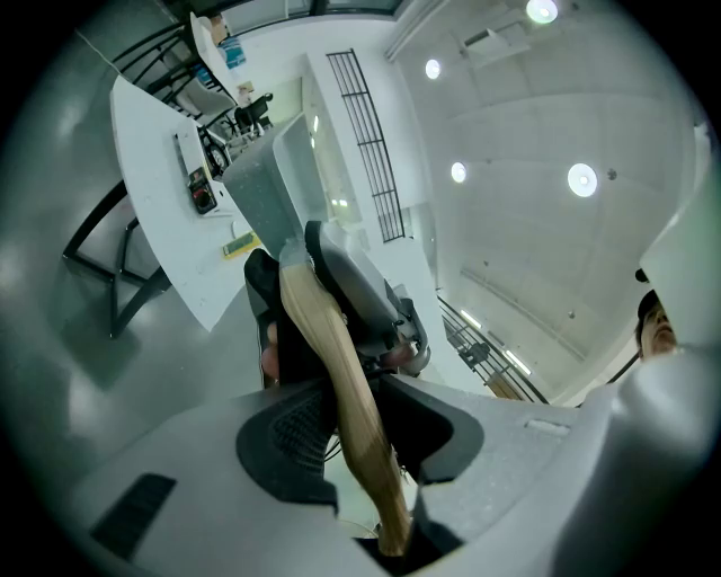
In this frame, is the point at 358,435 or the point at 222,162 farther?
the point at 222,162

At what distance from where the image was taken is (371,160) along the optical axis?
152.68 inches

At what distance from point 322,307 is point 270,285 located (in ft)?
0.124

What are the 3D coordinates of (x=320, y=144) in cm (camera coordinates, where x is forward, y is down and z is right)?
(367.0, -381.2, -101.6)

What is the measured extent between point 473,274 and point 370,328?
19.190ft

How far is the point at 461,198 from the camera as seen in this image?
400.7cm

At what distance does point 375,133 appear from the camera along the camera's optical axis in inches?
137.84

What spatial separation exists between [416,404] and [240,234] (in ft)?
2.748

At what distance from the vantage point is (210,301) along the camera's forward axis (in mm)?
361

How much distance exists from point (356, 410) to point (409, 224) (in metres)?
5.774

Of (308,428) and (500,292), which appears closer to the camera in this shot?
(308,428)

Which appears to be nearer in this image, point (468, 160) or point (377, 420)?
point (377, 420)

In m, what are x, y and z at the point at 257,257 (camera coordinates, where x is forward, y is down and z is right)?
(0.105, -0.021, -0.069)

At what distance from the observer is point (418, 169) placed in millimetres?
4343

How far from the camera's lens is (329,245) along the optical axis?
3.64 inches

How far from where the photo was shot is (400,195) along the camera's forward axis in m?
4.636

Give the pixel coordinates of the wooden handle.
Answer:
(338, 371)

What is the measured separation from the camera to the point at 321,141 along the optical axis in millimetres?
3629
